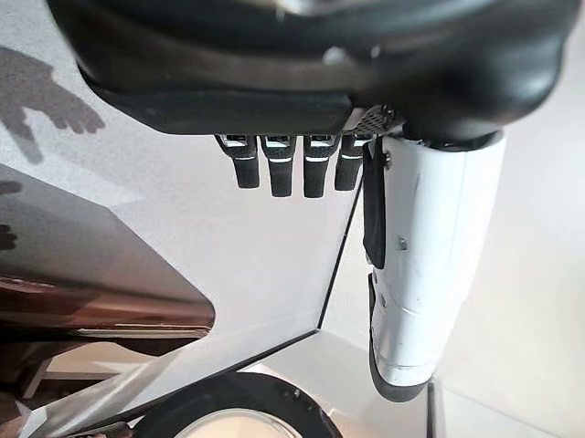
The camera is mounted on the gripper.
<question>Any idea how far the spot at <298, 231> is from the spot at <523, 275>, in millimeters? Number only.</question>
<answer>1001</answer>
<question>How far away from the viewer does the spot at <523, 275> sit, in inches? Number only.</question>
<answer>51</answer>
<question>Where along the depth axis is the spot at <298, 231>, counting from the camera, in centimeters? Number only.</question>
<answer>129</answer>
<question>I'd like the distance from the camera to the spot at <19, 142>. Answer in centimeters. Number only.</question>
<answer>45</answer>
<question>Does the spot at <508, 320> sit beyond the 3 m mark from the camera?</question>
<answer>No.</answer>
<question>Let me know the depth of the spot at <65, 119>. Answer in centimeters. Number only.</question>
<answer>49</answer>
